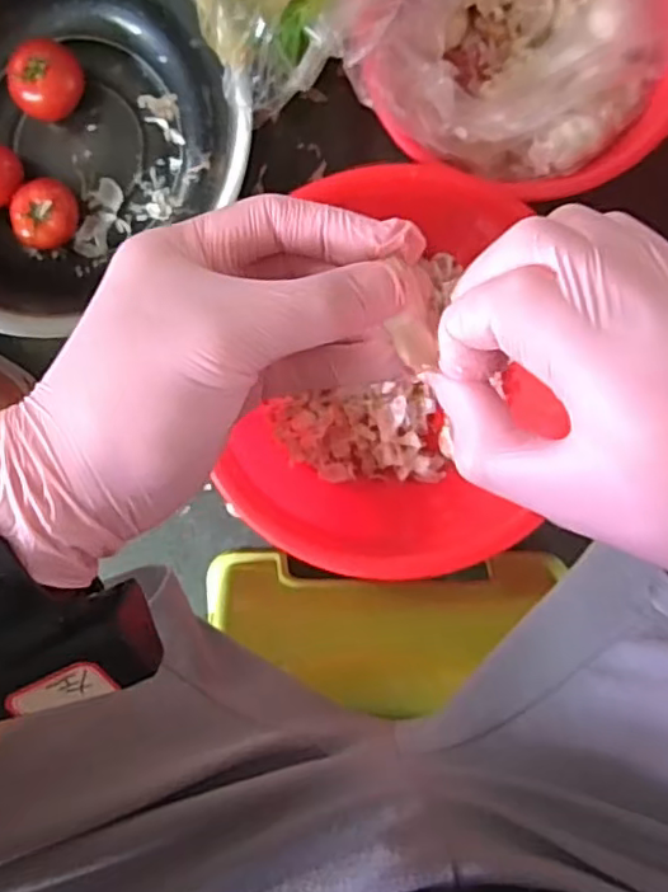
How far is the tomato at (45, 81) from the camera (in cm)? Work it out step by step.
Endpoints: (46, 39), (46, 123)
True size ≈ 8.3 cm
Size in pixels = 123 − 39 = 84 px
Focal length ≈ 750 px
Distance from the camera = focal length × true size ÷ size in pixels = 750 × 8.3 ÷ 84 = 74.1 cm
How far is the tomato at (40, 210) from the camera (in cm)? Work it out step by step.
Endpoints: (43, 178), (43, 252)
True size ≈ 7.5 cm
Size in pixels = 252 − 178 = 74 px
Distance from the camera = focal length × true size ÷ size in pixels = 750 × 7.5 ÷ 74 = 76.0 cm
